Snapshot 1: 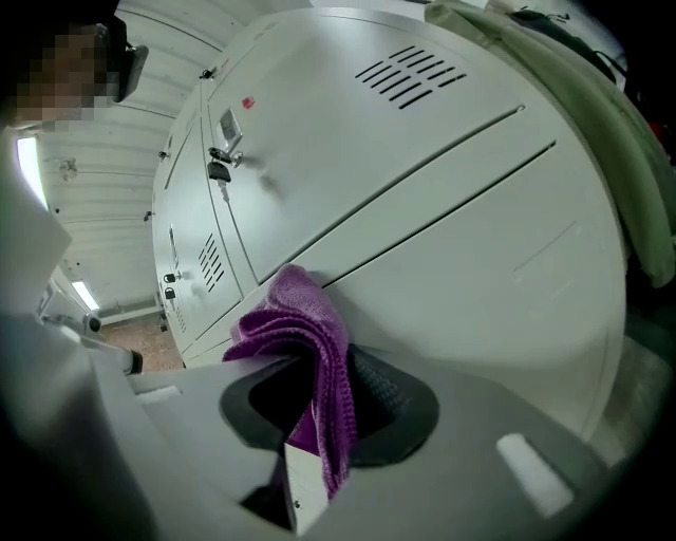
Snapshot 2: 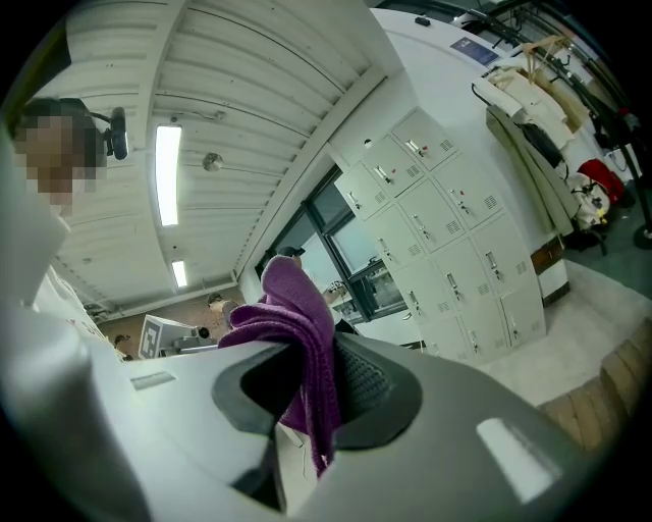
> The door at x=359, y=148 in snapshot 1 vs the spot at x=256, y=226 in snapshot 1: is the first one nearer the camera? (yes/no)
yes
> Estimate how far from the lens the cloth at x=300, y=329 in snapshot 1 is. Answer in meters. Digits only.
0.095
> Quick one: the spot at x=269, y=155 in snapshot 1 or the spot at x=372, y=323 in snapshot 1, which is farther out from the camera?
spot at x=269, y=155 in snapshot 1
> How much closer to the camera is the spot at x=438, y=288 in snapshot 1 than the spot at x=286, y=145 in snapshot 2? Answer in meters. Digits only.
1.623
